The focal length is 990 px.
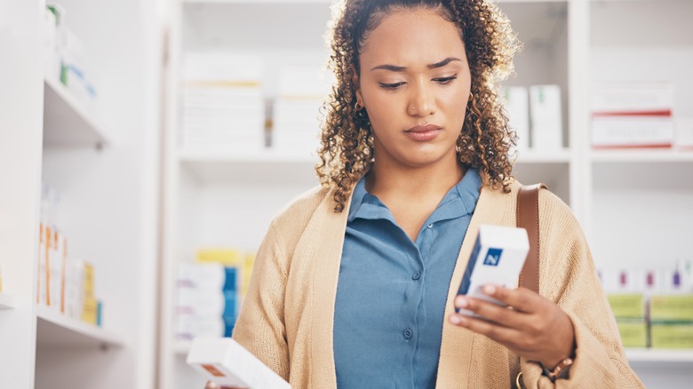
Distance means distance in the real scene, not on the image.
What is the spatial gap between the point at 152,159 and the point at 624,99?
1365 millimetres

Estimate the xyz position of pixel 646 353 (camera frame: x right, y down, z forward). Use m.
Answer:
(0.83, 0.44, 2.75)

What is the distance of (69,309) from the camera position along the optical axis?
7.54ft

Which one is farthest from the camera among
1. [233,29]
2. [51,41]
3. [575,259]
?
[233,29]

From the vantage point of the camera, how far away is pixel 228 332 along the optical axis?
9.31 feet

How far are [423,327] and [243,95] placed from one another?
5.33 feet

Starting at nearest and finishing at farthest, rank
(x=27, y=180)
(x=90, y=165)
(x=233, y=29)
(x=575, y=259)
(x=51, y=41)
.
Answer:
(x=575, y=259) < (x=27, y=180) < (x=51, y=41) < (x=90, y=165) < (x=233, y=29)

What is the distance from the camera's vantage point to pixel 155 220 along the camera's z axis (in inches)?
113

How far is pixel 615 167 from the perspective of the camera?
9.62ft

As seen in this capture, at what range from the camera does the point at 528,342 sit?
4.10 feet

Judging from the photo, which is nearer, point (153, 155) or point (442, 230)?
point (442, 230)

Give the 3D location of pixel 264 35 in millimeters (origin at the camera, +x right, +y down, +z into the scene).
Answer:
(-269, -519, 3250)

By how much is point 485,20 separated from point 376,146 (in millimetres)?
270

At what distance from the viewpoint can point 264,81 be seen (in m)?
3.30

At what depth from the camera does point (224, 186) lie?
3258 millimetres

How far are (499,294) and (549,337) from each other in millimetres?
141

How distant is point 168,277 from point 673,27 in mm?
1787

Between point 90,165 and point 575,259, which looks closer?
point 575,259

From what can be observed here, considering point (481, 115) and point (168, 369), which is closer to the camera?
point (481, 115)

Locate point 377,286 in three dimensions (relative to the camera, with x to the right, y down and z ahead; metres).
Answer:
(0.05, 0.14, 1.50)

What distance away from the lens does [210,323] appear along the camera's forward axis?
2.84 metres

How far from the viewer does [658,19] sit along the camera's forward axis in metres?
3.20

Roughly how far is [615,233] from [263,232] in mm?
1138
